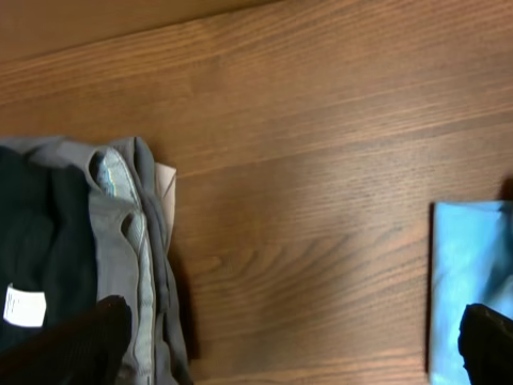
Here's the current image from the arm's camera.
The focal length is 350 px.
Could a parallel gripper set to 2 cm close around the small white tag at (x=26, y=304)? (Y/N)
N

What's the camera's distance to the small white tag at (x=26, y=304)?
269 mm

